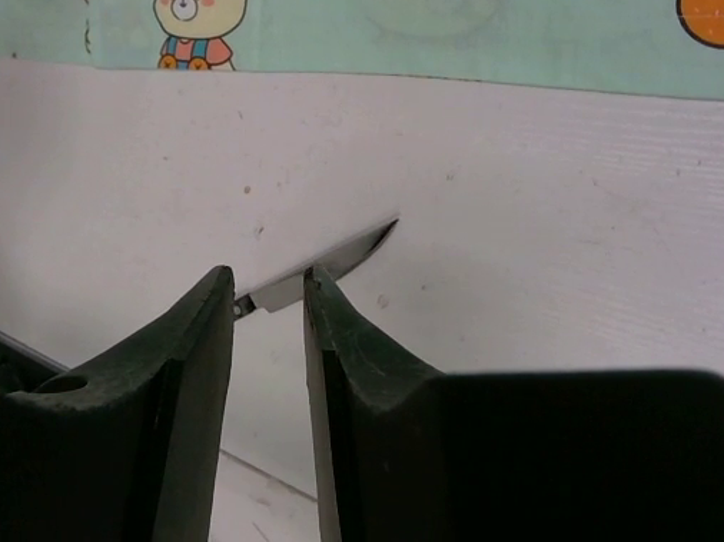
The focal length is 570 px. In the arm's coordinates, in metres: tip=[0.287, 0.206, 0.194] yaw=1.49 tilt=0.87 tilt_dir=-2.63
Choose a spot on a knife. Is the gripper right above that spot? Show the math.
Knife: pixel (276, 295)
Going straight down, the gripper lands at: (459, 188)
Offset right in the image: about -0.114 m
Offset up in the image: about -0.078 m
Image right, in the arm's axes = (cos(yaw), sin(yaw)) = (cos(1.49), sin(1.49)) = (0.081, 0.997)
Image up, in the arm's axes = (-sin(yaw), cos(yaw)) = (-0.997, 0.081)
Move = offset right * image right + offset up * image up = -0.114 * (0.081, 0.997) + (-0.078) * (-0.997, 0.081) = (0.069, -0.120) m
Goal = tip + move = (0.287, 0.206) + (0.069, -0.120) = (0.356, 0.086) m
Distance to move = sqrt(0.069^2 + (-0.120)^2) = 0.138 m
Lined up (within 0.02 m)? 0.138 >= 0.02, so no
